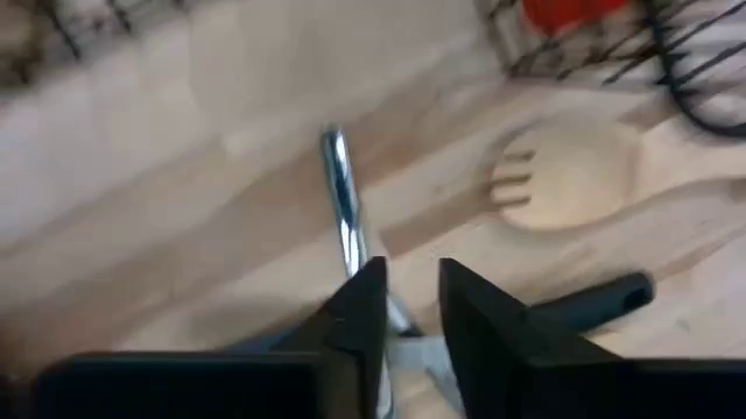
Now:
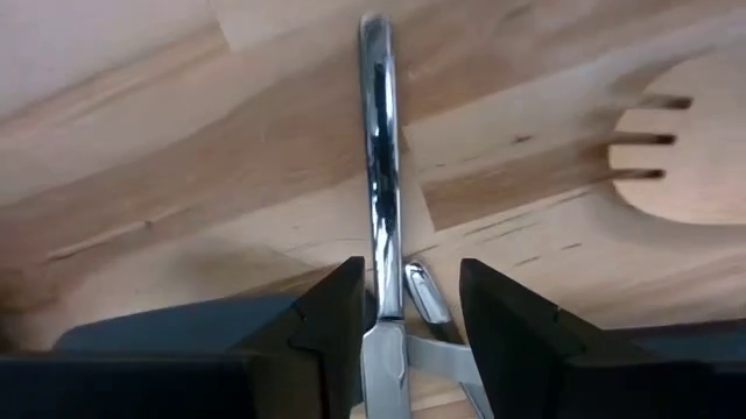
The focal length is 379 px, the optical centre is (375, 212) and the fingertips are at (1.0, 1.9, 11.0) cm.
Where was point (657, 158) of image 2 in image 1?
[522, 190]
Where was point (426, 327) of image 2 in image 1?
[397, 334]
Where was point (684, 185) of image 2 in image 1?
[542, 205]
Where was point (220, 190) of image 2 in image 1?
[229, 256]
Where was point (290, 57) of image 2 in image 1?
[273, 157]
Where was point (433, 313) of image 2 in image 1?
[399, 321]
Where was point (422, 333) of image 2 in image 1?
[394, 339]
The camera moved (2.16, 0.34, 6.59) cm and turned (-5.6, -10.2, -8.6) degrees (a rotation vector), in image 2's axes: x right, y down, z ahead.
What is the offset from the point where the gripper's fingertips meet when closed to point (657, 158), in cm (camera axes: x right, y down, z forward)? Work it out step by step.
In image 1: (522, 190)
Lens distortion: too large to triangulate
Estimated depth ≈ 15.8 cm
Right of the camera ≈ 12.0 cm
Down from the camera ≈ -2.3 cm
From the fingertips = (right, down, depth) − fingertips = (12.0, -2.3, 15.8) − (1.0, 1.9, 11.0) = (11.0, -4.2, 4.8) cm
If I closed now, would that point be between the fingertips? no
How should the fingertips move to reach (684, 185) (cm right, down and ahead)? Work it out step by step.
In image 1: (542, 205)
Lens distortion: small
Without the rotation = (542, 205) rotated by (5.6, 10.2, 8.6) degrees = (633, 198)
Disparity in x = 633 − 684 = -51 px
Pixels from centre = 633 − 375 = 258 px
Depth = (focal length × move right − pixels from centre × move ahead) ÷ disparity = (379 × 2.16 − 258 × 6.59) ÷ (-51) = (818.64 − 1700.22) ÷ (-51) = -881.58 ÷ (-51) = 17.3 cm
Right of the camera ≈ 14.3 cm
Down from the camera ≈ -1.3 cm
From the fingertips = (right, down, depth) − fingertips = (14.3, -1.3, 17.3) − (1.0, 1.9, 11.0) = (13.3, -3.2, 6.3) cm
If I closed now, would that point be between the fingertips? no
